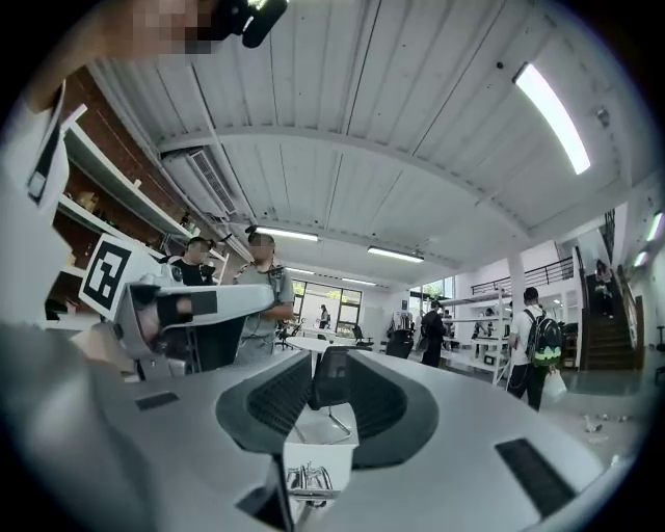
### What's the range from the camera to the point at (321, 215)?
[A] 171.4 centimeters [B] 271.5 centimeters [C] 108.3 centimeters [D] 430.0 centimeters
[B] 271.5 centimeters

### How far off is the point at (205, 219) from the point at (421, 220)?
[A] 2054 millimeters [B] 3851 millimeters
[B] 3851 millimeters

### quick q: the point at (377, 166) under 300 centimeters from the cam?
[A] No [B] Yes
[B] Yes

